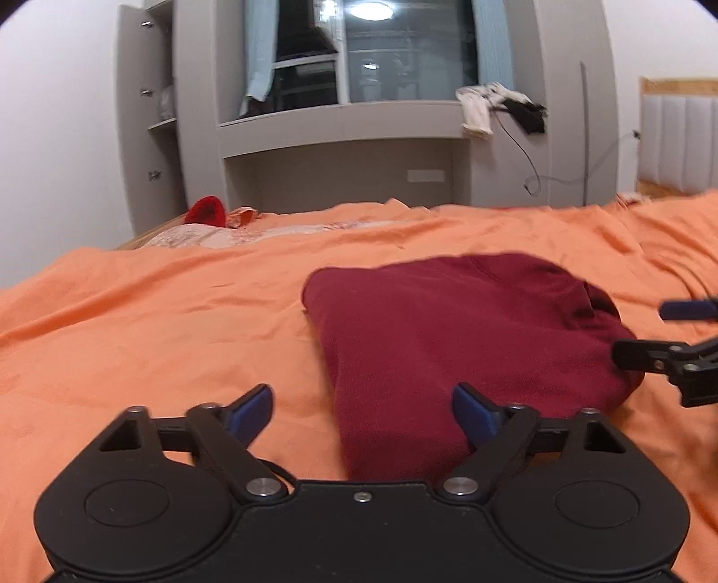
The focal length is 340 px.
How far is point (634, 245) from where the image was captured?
0.436m

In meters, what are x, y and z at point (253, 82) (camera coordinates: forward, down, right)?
(1.593, -1.353, -0.653)

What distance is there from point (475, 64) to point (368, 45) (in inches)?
31.93

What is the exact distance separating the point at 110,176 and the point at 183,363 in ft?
5.807

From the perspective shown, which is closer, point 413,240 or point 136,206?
point 413,240

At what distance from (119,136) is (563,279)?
81.44 inches

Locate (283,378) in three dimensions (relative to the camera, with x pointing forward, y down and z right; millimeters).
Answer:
(237, 51, -58)

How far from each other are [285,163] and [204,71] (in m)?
0.859

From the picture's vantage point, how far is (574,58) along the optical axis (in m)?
1.188

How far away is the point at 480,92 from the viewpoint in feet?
4.831

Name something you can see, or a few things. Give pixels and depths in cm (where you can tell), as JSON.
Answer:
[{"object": "orange bedsheet", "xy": [157, 323], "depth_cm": 32.8}, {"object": "headboard", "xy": [678, 139]}, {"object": "dark red garment", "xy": [462, 332], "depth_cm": 19.0}, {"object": "window", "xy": [408, 63]}]

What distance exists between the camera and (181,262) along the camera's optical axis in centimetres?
46.0

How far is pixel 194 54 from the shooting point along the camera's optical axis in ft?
4.239

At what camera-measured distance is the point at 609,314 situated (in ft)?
0.665

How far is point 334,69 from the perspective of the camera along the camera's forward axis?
6.325 ft

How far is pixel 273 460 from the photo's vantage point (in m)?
0.158

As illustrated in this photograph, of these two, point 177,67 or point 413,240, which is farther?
point 177,67

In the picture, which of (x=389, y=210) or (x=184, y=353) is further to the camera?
(x=389, y=210)
